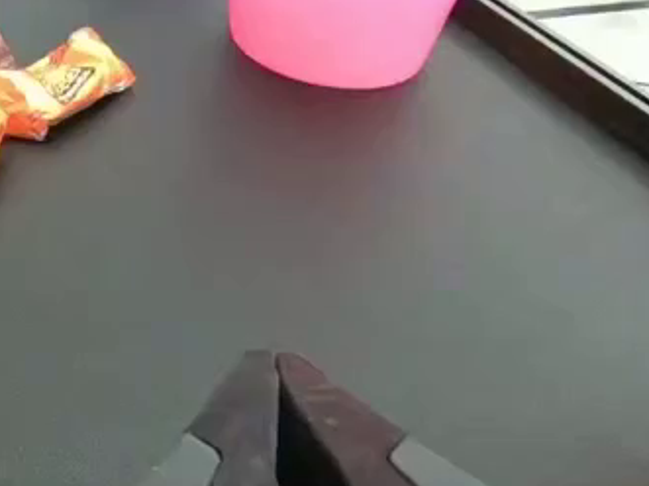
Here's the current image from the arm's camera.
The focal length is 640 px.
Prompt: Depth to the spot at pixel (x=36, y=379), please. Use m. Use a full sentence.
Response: From where the picture was taken, the spot at pixel (x=36, y=379) is about 0.174 metres away.

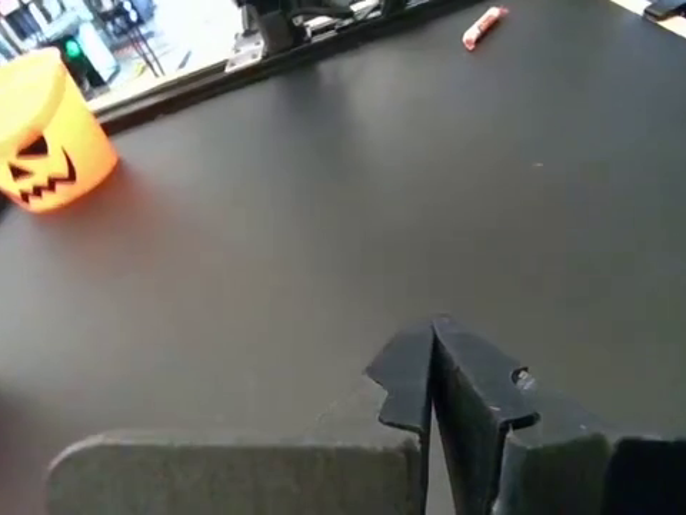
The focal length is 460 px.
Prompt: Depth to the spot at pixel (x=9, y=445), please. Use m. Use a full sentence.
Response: From where the picture was taken, the spot at pixel (x=9, y=445) is about 0.286 metres away.

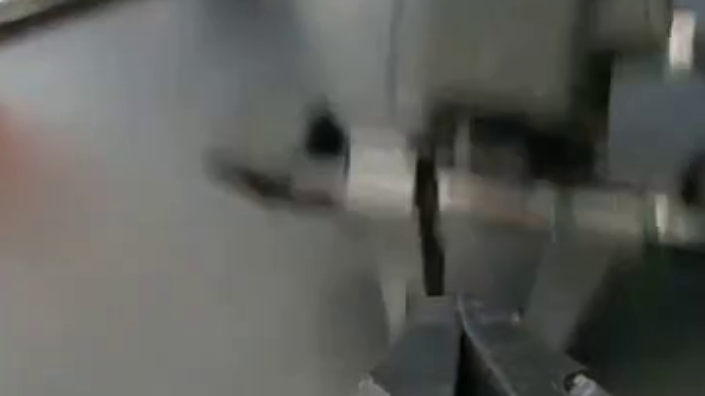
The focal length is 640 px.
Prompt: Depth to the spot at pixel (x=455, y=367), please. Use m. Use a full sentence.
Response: From where the picture was taken, the spot at pixel (x=455, y=367) is about 0.078 metres away.

